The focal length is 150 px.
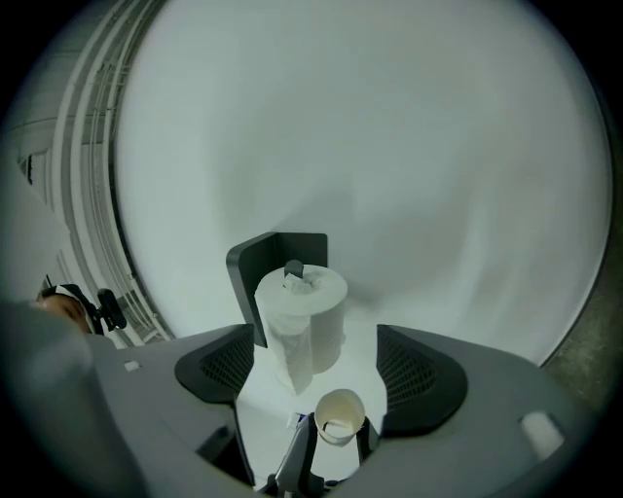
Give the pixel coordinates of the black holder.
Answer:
(255, 273)

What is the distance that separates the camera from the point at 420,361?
42 mm

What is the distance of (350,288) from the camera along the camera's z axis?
220mm

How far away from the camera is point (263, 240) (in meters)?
0.18

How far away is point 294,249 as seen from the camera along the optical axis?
21.0 centimetres

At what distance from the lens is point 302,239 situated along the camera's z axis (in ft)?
0.67

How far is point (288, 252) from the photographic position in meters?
0.21

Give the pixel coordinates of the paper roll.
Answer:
(311, 312)
